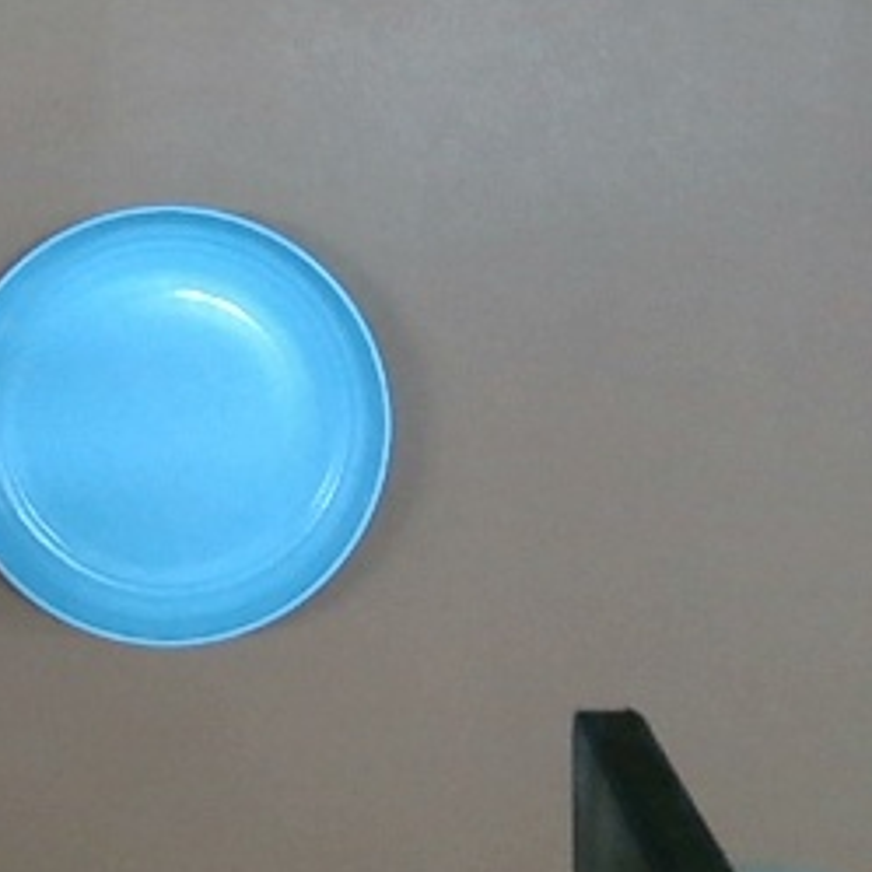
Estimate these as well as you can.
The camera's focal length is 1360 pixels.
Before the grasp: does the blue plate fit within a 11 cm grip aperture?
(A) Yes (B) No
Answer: (B) No
